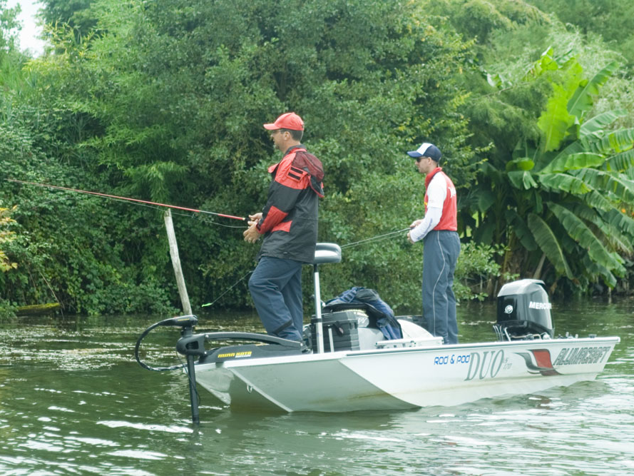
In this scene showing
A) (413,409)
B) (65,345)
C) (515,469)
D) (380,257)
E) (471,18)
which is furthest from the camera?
(471,18)

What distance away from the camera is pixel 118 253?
126 feet

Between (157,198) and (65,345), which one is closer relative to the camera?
(65,345)

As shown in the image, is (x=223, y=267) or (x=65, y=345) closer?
(x=65, y=345)

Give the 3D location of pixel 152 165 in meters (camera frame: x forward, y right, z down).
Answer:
(37.65, -3.27, -1.44)

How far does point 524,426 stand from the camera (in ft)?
45.5

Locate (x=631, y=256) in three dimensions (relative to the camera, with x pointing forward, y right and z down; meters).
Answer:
(56.20, 9.39, 0.55)

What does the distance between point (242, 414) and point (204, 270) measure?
80.2 ft

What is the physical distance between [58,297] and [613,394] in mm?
20049

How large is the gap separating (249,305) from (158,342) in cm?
1462

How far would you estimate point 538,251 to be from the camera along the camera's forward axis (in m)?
51.8

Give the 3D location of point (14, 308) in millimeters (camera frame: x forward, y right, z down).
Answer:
(32546, -5213, 1217)

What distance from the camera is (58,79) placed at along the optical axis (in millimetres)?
42489

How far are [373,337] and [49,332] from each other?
42.6 ft

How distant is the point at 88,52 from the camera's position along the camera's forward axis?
4464cm

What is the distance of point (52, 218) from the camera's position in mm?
36451

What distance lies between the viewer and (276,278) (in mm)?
14550

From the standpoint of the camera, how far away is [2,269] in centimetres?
2926

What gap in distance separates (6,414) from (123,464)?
135 inches

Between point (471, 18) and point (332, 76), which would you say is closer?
point (332, 76)

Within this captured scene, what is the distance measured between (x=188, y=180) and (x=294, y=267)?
25.0 m

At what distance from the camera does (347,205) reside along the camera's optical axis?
35621 millimetres

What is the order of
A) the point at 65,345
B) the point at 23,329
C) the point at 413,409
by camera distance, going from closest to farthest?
1. the point at 413,409
2. the point at 65,345
3. the point at 23,329
